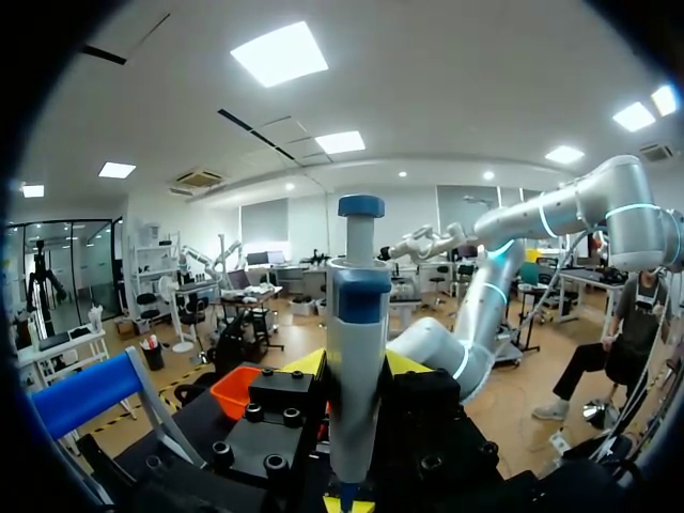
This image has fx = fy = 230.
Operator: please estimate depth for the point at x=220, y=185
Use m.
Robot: Estimated at 3.85 meters.
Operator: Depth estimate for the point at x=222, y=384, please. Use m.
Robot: 0.47 meters or so.
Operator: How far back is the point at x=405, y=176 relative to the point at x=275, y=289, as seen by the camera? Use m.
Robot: by 1.85 meters
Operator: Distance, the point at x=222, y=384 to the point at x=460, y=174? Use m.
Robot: I get 4.69 meters.
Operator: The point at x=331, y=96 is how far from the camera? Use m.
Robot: I'd say 1.72 meters.
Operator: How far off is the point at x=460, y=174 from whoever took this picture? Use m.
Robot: Its depth is about 3.84 meters.
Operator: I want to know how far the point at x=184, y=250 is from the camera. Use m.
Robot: It's 2.18 meters away.
